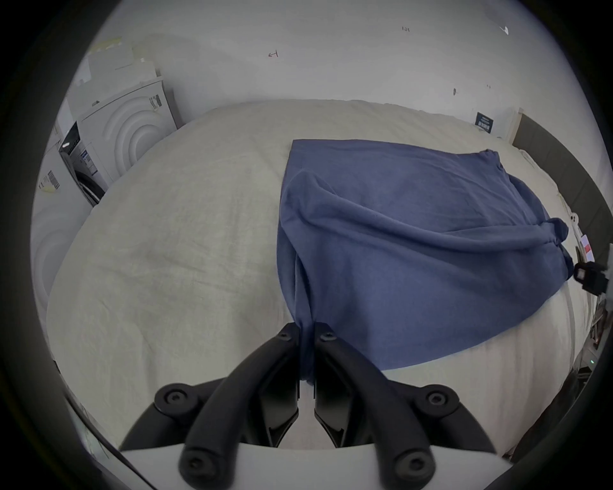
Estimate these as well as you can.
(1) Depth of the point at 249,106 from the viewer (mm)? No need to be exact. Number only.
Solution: 623
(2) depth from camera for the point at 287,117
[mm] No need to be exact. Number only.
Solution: 439
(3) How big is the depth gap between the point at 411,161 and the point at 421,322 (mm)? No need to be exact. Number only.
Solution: 121
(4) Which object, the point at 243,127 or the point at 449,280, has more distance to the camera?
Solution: point at 243,127
